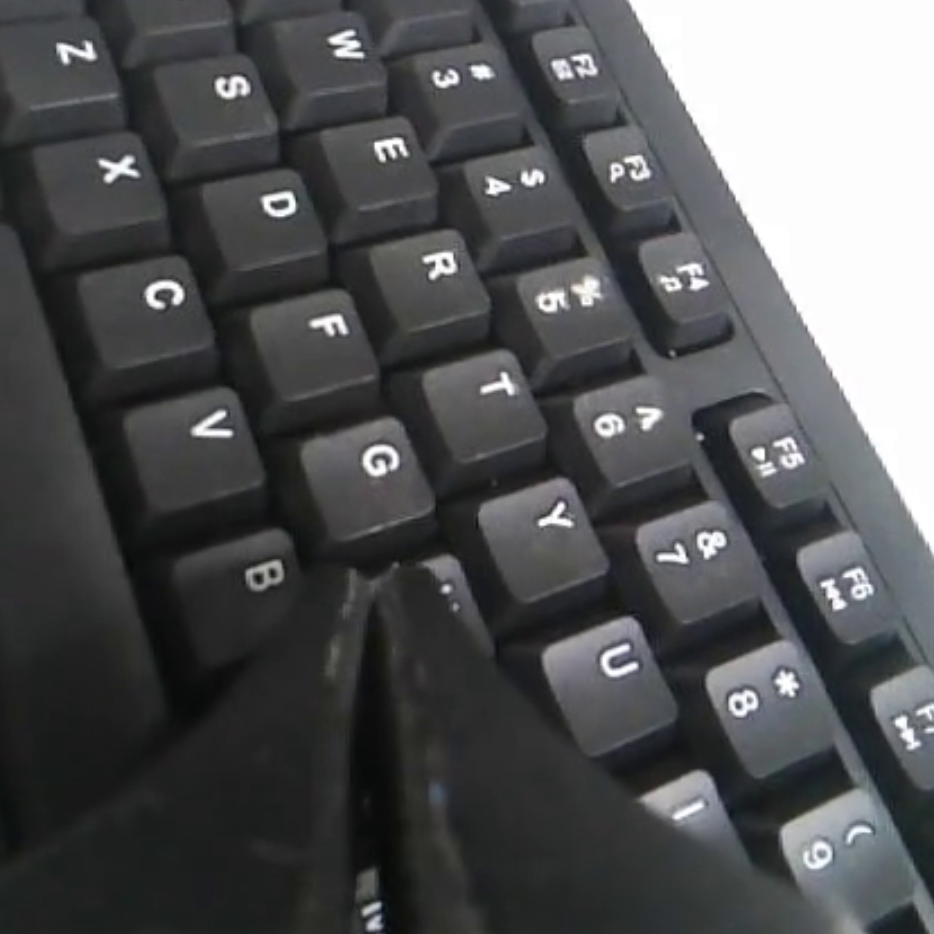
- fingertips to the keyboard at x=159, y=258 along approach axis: 40 mm
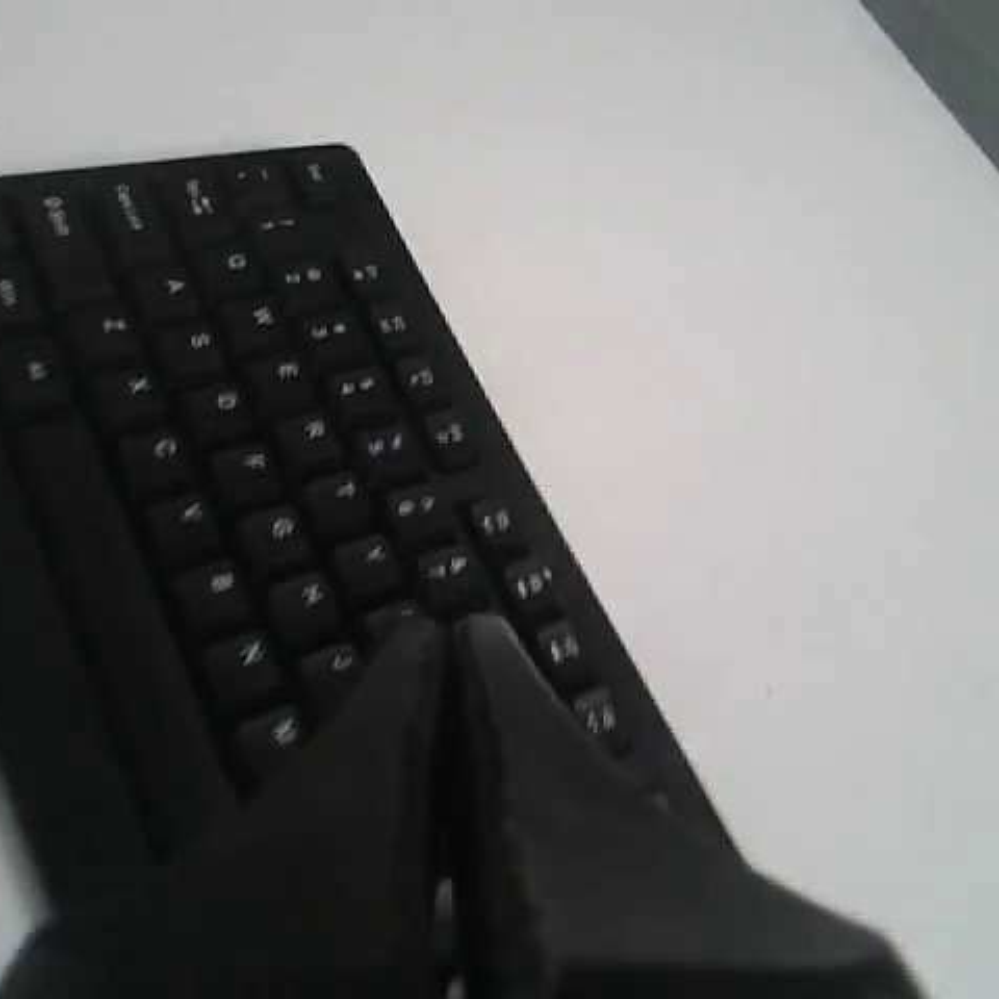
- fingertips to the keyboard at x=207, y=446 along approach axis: 136 mm
